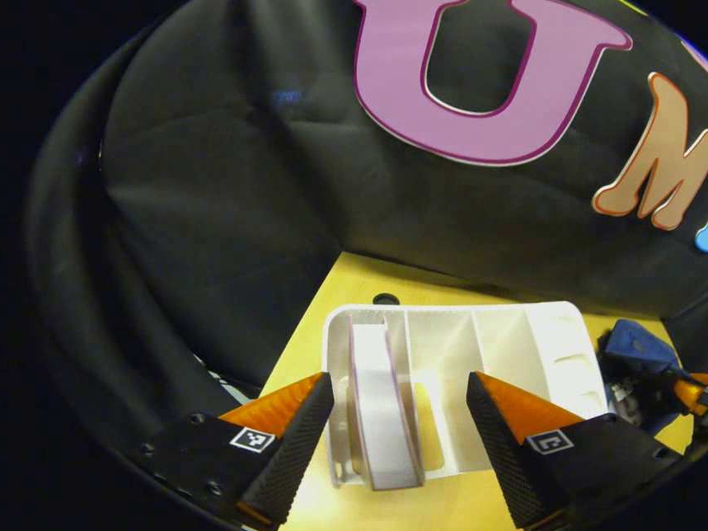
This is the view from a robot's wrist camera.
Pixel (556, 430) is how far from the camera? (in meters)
Looks like 0.054 m.
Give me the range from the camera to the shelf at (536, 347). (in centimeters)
Close to 24.6 cm.
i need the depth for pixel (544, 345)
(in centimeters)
Close to 24.6 cm.
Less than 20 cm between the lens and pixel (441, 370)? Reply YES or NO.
NO
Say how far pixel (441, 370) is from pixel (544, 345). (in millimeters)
~170 mm
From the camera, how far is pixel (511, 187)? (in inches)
The depth is 12.1 in.
